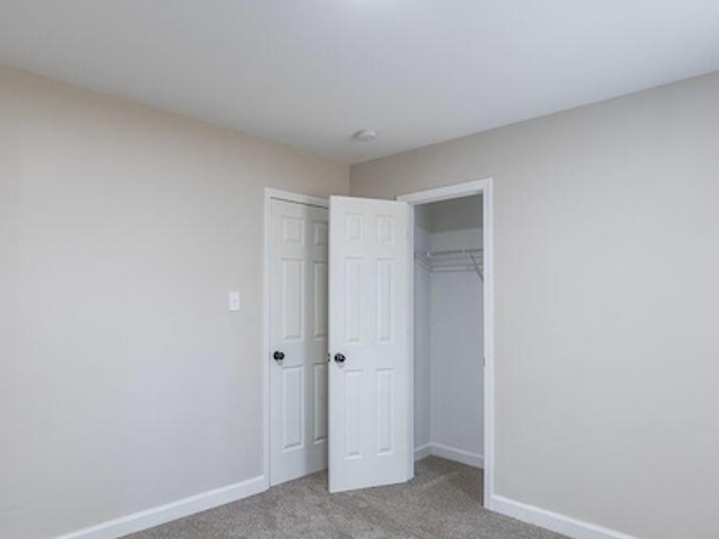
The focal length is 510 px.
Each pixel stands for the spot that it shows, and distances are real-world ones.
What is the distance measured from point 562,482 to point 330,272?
6.13ft

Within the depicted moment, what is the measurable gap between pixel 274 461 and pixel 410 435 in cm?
101

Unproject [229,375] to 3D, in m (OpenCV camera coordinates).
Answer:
(-0.85, 0.70, 3.22)

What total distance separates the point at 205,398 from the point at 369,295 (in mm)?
1326

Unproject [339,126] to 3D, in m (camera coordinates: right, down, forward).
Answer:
(-0.14, -0.90, 3.27)

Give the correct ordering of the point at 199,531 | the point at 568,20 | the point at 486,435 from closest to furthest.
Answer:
the point at 568,20 → the point at 199,531 → the point at 486,435

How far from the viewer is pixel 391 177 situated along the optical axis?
12.8 feet

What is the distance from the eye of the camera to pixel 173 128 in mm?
2974

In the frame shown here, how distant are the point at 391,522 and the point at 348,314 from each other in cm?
133

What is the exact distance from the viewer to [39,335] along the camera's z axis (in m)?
2.35

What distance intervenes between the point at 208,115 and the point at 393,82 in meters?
1.14

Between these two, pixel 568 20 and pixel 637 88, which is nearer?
pixel 568 20

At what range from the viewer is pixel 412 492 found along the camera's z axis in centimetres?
347

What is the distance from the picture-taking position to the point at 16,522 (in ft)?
7.29

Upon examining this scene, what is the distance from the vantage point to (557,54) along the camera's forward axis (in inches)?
95.7

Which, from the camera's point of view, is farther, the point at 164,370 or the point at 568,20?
the point at 164,370

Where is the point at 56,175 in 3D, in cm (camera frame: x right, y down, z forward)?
(-154, -48, 244)

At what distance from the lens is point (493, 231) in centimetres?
338

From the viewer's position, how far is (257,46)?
222 centimetres

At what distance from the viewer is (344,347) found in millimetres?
3531

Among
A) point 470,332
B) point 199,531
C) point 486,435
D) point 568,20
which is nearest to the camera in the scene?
point 568,20

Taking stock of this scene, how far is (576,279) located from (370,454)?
1.76 m

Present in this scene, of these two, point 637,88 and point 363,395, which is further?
point 363,395
